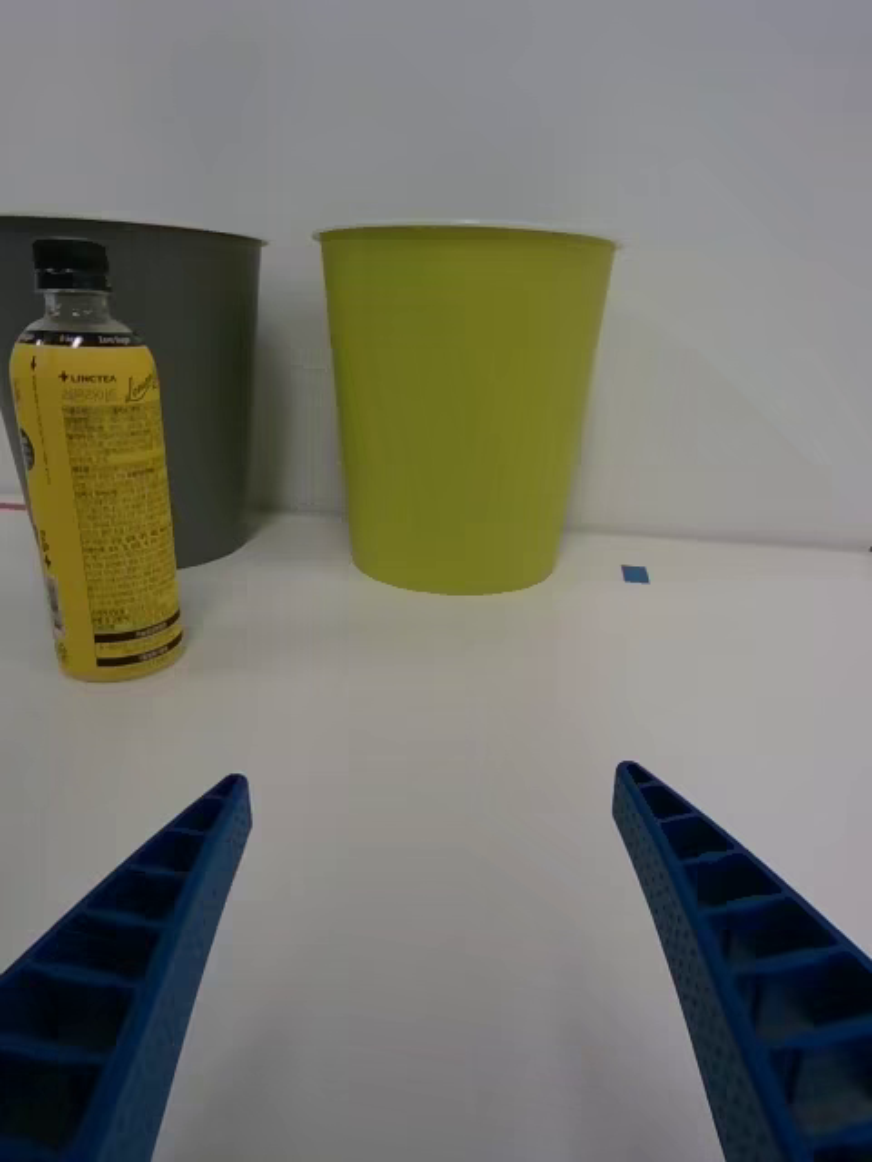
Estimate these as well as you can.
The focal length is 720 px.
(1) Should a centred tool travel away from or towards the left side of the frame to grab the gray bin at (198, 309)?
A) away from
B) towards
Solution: B) towards
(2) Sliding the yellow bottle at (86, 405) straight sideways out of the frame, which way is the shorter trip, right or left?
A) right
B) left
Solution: B) left
